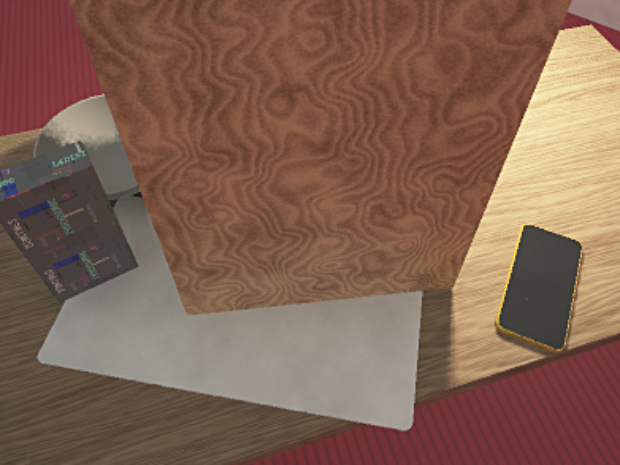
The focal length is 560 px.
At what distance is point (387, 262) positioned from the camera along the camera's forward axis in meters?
0.596

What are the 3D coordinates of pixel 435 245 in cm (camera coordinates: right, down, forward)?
(13.0, 1.3, 57.8)

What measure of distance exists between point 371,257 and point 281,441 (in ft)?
0.663

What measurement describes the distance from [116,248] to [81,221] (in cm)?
6.7

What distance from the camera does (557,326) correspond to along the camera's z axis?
0.628m

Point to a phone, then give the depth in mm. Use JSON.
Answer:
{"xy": [539, 288], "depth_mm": 655}

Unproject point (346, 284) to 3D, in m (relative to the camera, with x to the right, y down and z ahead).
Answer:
(0.041, 0.058, 0.626)

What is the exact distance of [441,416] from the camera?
4.864ft

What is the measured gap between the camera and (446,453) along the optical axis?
1.432m

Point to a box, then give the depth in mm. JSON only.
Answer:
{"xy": [61, 219], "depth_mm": 557}

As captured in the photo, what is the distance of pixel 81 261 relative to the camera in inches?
24.28

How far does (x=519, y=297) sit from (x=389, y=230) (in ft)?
0.683

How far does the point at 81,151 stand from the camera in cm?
53.7

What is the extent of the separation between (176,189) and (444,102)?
0.736 feet

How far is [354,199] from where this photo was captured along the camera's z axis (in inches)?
19.60

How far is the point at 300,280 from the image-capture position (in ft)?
1.987
